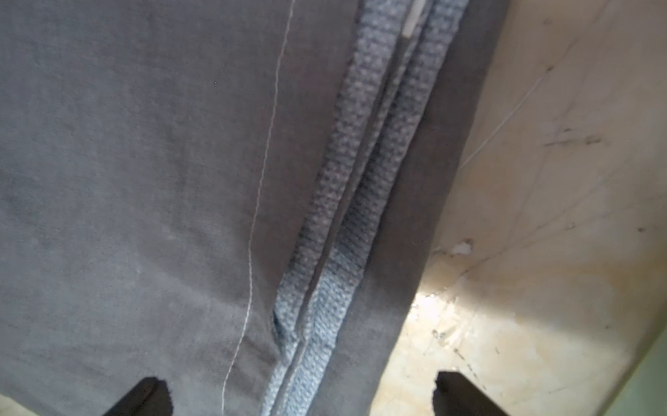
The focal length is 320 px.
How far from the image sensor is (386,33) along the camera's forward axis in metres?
0.095

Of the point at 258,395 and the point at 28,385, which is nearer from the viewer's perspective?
the point at 258,395

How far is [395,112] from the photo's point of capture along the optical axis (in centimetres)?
10.4

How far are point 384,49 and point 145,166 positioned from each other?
0.087 metres

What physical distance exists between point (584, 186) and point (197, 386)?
0.558 ft

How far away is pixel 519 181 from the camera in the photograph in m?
0.112

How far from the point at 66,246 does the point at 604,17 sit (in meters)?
0.198

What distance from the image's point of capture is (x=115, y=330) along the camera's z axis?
0.131 metres

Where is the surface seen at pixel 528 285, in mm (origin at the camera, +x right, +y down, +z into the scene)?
(68, 26, 120)

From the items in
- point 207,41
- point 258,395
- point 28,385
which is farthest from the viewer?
point 28,385

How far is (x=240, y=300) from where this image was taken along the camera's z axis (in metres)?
0.126

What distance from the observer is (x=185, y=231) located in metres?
0.114

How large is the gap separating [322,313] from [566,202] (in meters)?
0.090

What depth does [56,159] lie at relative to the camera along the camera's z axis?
0.358 ft

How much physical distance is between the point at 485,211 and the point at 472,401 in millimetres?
57

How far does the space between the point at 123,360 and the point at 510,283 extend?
0.557 feet

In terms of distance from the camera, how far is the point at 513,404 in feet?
0.435

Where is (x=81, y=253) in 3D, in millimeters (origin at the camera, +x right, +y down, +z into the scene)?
(-107, 18, 120)

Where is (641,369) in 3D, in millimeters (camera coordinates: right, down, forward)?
(106, 53, 122)

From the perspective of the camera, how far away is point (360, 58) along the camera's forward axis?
97 millimetres

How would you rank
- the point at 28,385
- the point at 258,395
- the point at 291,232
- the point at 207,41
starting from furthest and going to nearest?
the point at 28,385 → the point at 258,395 → the point at 291,232 → the point at 207,41

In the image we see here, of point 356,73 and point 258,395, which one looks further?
point 258,395

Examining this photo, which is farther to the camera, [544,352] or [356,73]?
[544,352]
